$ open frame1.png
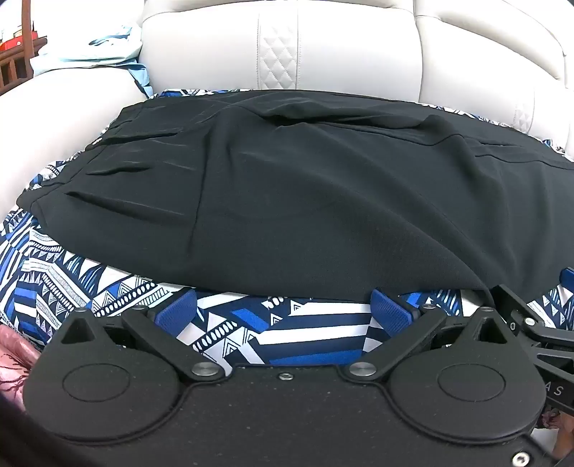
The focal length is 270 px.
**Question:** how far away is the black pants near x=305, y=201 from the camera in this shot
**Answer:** About 19.0 cm.

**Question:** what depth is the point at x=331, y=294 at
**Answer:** About 14.9 cm.

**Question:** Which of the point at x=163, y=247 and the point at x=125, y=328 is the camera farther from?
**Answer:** The point at x=163, y=247.

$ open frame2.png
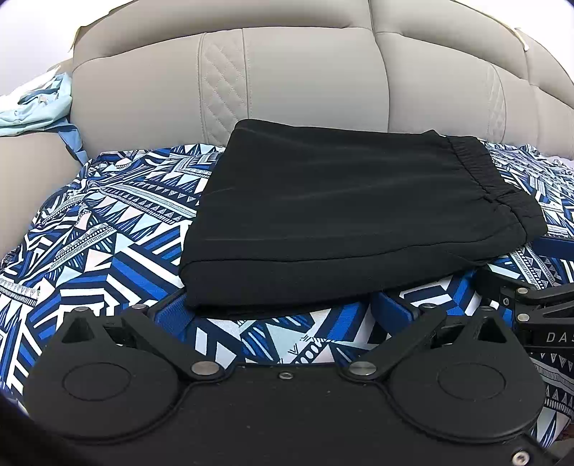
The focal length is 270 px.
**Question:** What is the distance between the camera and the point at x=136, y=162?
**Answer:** About 40.3 cm.

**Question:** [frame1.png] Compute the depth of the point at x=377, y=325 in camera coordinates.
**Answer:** About 13.5 cm.

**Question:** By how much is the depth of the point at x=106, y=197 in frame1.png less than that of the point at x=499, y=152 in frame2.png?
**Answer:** 20.4 cm.

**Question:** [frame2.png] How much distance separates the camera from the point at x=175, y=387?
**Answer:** About 5.0 cm.

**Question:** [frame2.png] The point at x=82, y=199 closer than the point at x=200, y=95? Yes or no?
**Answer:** Yes.

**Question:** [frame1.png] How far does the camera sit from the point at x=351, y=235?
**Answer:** About 17.0 cm.

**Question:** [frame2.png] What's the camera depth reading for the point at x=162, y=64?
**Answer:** About 39.8 cm.

